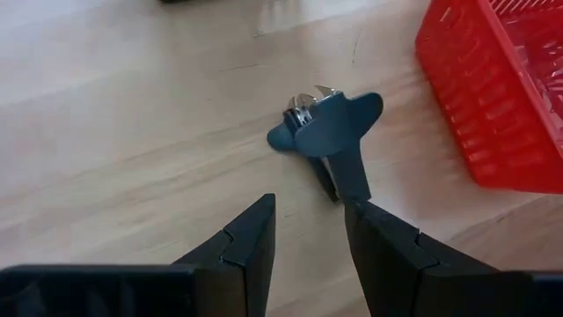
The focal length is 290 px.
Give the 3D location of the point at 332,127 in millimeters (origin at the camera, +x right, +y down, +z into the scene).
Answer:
(18, -12, 104)

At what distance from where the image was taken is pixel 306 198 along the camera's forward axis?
139 mm

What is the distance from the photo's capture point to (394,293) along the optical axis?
0.067 metres

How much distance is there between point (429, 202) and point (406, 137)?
0.114ft

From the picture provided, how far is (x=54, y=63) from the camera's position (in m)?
0.144

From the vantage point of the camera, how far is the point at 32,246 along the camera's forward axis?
12.4 cm

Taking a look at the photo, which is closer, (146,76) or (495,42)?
(495,42)

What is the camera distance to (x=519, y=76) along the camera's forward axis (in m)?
0.098

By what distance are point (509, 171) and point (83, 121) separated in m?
0.196

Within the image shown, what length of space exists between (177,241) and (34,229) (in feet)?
0.207

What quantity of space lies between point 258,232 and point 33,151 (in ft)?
0.423

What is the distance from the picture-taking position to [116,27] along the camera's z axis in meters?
0.152

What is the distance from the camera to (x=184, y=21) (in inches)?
6.13

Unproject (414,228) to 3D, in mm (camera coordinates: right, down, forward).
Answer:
(35, 18, 76)

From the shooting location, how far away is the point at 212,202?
13.4 centimetres

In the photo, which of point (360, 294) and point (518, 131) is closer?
point (518, 131)
